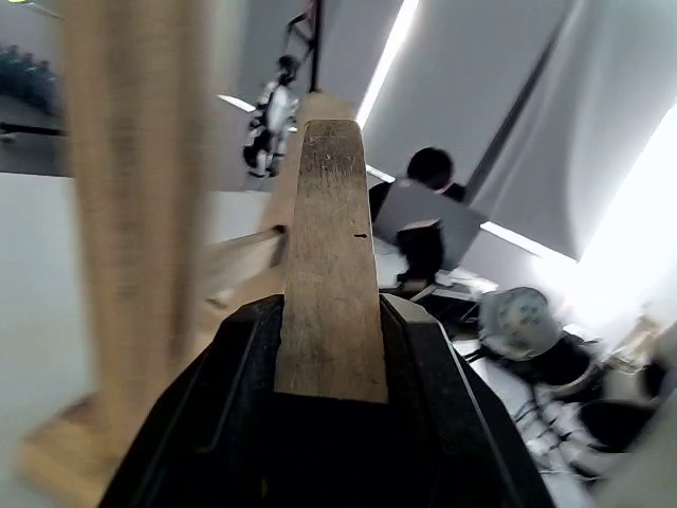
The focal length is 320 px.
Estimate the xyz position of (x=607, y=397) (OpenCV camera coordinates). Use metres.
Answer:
(0.269, 0.121, 0.320)

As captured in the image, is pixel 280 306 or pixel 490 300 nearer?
pixel 280 306

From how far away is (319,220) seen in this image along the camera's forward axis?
11.8 centimetres

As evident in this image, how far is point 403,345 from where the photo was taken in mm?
72

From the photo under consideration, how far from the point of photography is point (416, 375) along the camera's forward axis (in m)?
0.063

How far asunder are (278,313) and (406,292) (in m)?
0.188

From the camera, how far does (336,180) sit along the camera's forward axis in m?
0.130

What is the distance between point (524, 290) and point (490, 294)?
0.033m

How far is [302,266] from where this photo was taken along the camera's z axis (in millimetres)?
105

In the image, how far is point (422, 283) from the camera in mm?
261

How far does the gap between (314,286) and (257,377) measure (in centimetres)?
3.8

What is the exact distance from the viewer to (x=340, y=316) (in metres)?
0.093

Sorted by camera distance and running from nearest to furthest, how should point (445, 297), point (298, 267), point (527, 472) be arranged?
point (527, 472) → point (298, 267) → point (445, 297)

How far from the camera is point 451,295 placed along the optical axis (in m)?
0.267

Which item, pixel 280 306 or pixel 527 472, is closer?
pixel 527 472

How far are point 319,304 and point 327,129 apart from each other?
9.4 cm

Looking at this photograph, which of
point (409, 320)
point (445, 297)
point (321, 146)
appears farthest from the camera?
point (445, 297)

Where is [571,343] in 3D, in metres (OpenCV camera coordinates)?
(0.245, 0.070, 0.338)

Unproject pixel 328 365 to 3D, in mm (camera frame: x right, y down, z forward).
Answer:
(-3, 23, 83)

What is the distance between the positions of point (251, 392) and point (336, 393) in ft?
0.076

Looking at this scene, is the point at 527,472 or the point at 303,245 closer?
the point at 527,472

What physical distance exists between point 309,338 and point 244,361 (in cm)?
2.6

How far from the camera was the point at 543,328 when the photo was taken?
31.5 cm
